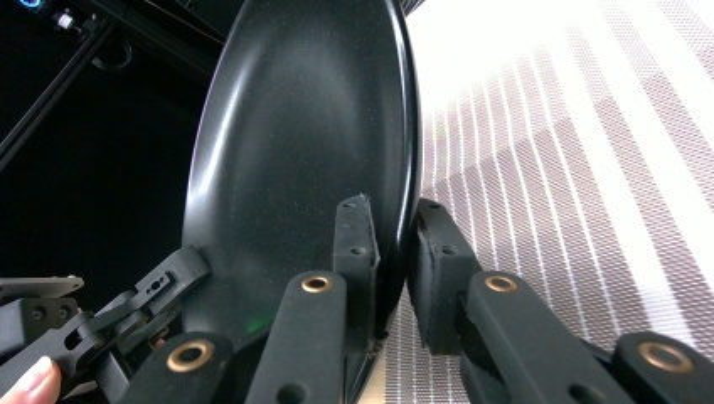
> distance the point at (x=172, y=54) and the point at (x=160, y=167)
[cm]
50
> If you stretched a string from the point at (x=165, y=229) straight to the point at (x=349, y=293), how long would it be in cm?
166
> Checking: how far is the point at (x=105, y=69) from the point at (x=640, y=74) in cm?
182
